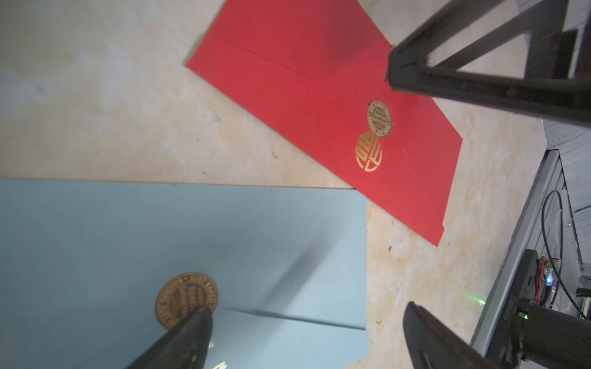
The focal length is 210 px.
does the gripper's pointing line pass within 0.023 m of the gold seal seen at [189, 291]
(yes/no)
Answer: no
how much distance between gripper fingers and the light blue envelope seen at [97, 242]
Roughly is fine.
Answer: 0.09 m
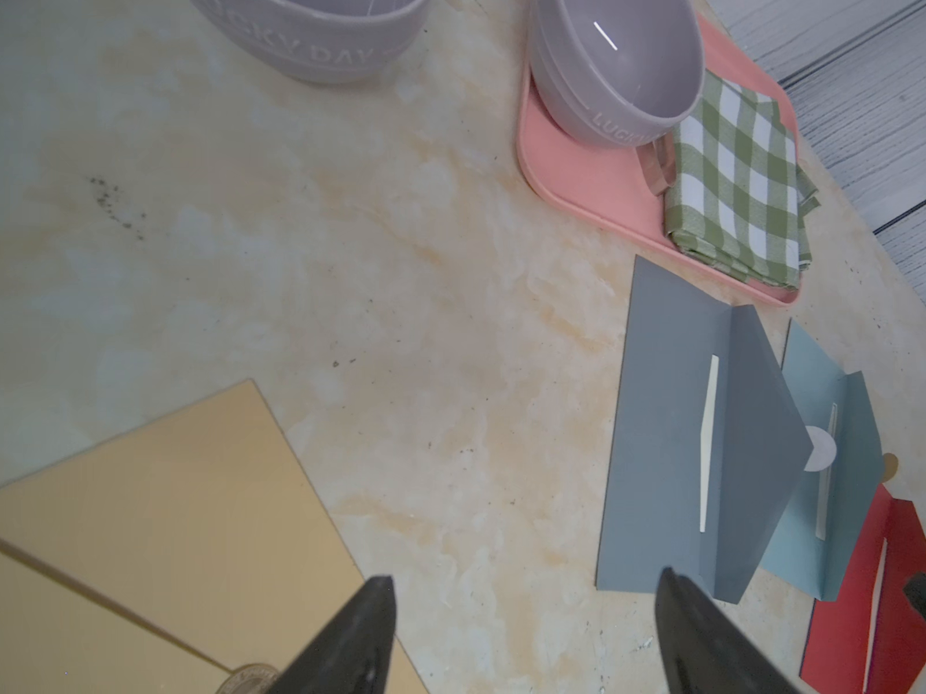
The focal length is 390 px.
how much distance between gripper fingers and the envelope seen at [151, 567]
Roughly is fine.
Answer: 0.15 m
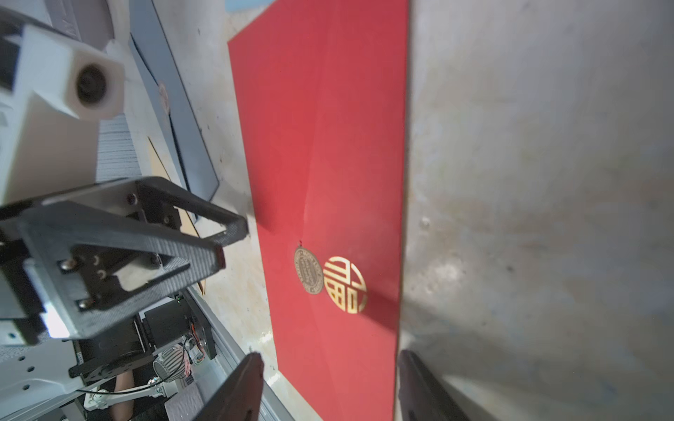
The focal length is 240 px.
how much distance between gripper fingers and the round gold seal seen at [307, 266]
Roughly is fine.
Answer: 0.04 m
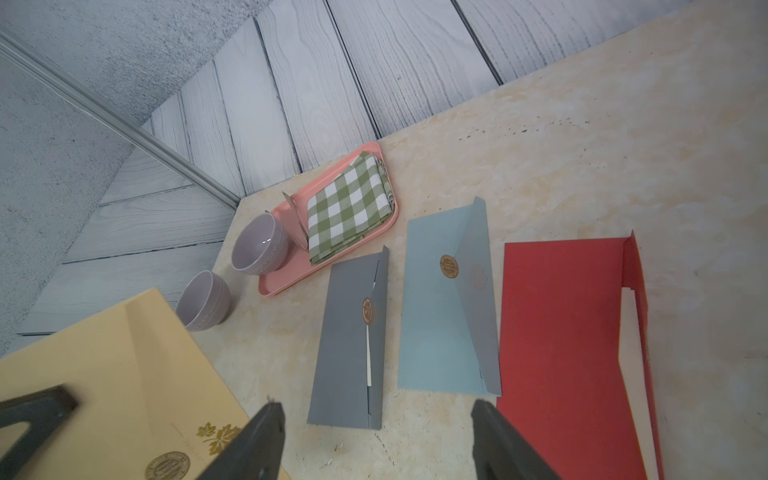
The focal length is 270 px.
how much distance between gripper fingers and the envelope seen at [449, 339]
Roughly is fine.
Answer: 0.22 m
